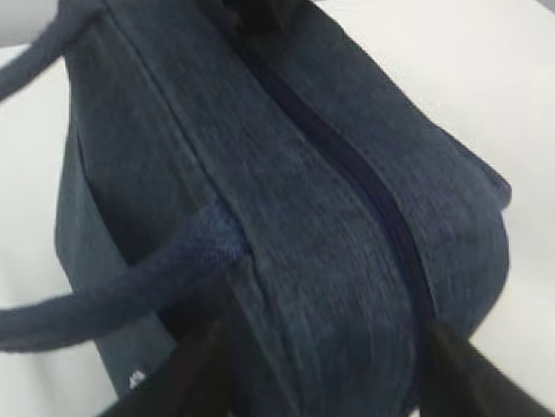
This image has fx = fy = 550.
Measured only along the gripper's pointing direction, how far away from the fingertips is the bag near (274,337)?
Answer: 1.6 cm.
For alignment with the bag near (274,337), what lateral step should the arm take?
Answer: Left 1.2 cm.
